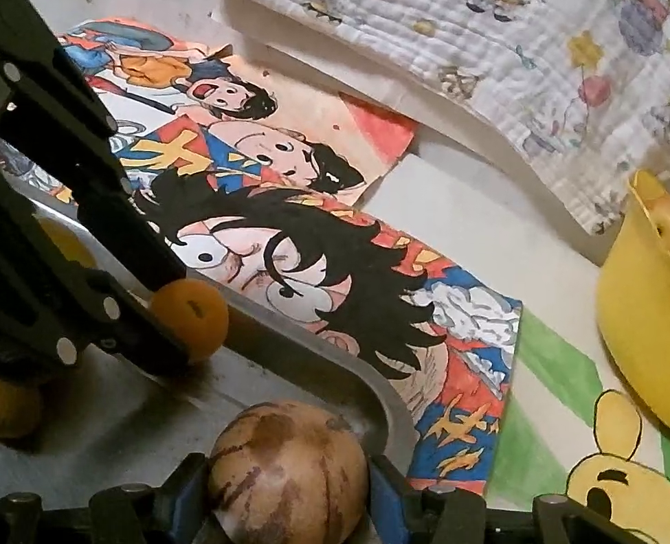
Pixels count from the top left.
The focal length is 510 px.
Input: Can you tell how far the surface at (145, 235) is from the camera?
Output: 179 millimetres
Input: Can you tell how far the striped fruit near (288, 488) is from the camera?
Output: 121 millimetres
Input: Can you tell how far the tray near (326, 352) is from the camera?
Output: 215 millimetres
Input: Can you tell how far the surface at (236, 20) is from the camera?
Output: 429 millimetres
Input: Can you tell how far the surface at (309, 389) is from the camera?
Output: 209 millimetres
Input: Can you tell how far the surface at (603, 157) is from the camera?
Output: 357 millimetres
